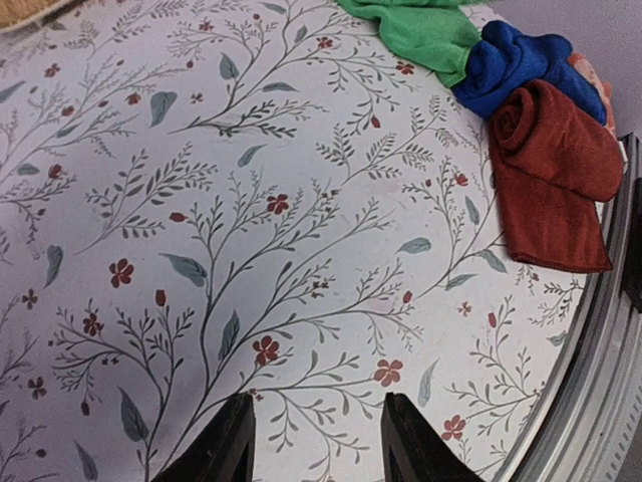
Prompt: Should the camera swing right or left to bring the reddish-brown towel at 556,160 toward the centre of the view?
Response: right

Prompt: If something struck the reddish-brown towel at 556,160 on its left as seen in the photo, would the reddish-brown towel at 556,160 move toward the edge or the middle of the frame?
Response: the edge

